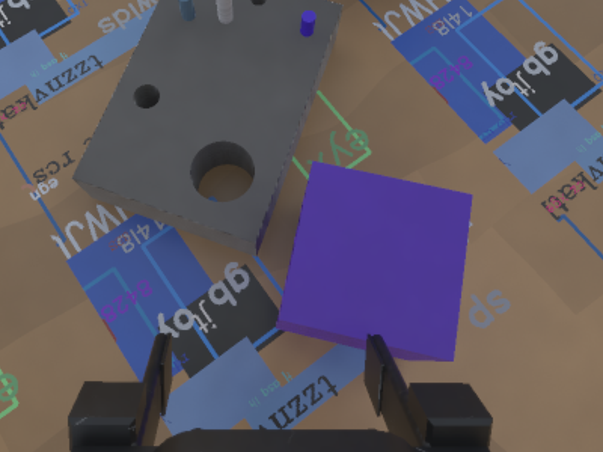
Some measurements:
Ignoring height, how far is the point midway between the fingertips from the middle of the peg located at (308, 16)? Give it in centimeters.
14.1
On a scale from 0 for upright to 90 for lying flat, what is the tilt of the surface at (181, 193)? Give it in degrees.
90
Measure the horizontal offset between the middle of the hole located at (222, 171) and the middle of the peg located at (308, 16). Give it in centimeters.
7.6
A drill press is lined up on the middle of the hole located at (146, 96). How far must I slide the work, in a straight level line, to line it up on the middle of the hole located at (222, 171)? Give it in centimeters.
4.8
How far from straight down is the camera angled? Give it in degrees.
14
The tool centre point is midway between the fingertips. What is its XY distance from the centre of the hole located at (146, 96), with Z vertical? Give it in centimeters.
11.9
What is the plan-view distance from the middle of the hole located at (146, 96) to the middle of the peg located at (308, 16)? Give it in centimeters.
7.7
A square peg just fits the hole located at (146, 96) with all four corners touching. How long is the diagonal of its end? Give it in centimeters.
1.2
